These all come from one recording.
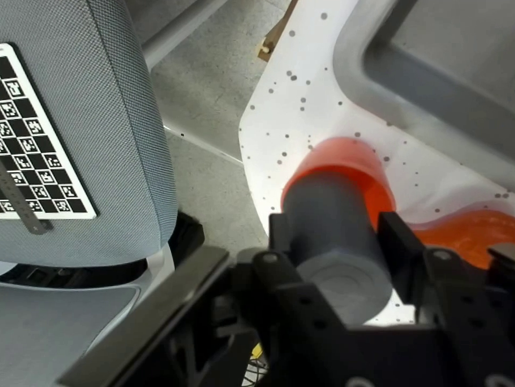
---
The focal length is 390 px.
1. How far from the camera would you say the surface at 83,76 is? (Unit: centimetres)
35.6 cm
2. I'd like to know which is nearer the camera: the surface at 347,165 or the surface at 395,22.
the surface at 347,165
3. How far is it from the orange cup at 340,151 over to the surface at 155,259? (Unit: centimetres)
42.1 cm
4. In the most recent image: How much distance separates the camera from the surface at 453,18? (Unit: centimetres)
22.1 cm
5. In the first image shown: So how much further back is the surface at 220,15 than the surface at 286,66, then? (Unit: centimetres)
53.1 cm
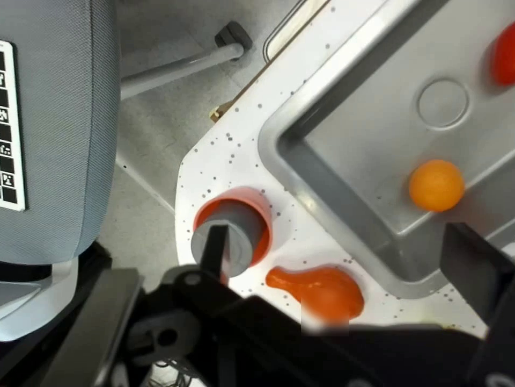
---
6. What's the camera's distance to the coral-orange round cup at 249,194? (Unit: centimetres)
29.1 cm
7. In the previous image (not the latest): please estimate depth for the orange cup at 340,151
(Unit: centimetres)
20.8 cm
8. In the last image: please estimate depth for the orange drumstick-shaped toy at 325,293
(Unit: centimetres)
29.7 cm
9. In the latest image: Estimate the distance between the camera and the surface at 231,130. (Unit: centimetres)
29.8 cm
